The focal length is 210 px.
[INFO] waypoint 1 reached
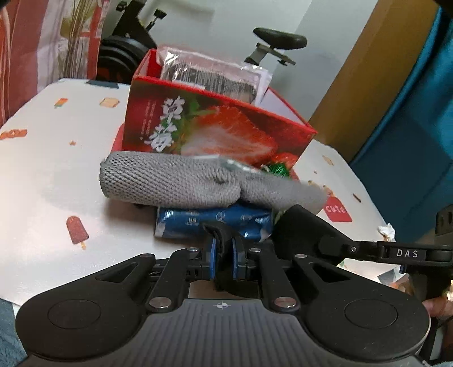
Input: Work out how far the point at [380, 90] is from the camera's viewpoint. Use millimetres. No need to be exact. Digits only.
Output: 626
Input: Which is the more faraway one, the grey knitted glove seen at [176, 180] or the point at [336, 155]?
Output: point at [336, 155]
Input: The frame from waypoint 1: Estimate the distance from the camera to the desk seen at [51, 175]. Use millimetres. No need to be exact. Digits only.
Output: 217
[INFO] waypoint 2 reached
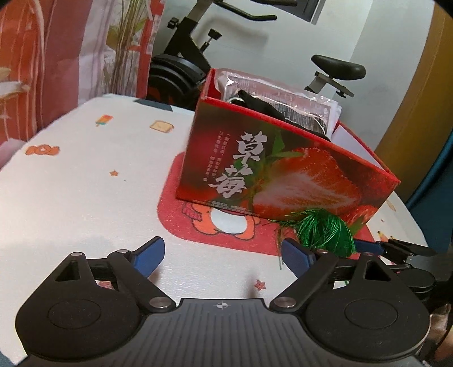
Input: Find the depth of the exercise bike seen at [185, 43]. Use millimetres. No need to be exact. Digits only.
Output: 683
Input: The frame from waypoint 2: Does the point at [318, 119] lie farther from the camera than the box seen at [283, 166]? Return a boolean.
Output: True
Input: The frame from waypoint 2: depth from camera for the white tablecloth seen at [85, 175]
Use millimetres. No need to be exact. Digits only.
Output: 230
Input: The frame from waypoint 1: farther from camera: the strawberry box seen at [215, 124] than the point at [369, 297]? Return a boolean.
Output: True
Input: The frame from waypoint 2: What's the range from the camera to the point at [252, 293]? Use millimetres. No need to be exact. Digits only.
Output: 190
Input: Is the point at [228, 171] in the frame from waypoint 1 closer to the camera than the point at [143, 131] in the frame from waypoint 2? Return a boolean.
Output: True
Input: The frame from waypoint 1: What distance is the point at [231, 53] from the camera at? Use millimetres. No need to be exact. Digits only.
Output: 1016
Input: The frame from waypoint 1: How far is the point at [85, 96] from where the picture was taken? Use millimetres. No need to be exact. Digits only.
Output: 374
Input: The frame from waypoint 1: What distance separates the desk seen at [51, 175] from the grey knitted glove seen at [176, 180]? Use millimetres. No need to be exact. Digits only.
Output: 189
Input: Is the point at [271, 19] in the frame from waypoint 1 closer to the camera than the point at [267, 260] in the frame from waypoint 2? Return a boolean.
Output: False
